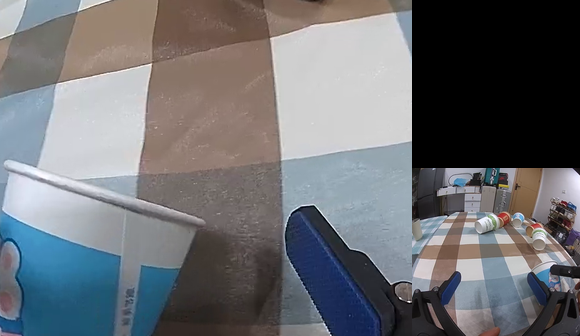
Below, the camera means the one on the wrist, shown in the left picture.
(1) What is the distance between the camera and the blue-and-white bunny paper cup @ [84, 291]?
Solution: 10.4 centimetres
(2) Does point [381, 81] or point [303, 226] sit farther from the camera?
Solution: point [381, 81]
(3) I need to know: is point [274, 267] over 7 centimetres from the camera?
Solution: yes
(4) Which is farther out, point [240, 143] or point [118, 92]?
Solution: point [118, 92]
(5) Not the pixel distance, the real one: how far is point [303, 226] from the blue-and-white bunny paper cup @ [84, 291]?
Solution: 6.5 centimetres
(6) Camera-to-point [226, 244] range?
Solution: 15.8 centimetres
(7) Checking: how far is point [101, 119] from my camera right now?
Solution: 20.3 centimetres
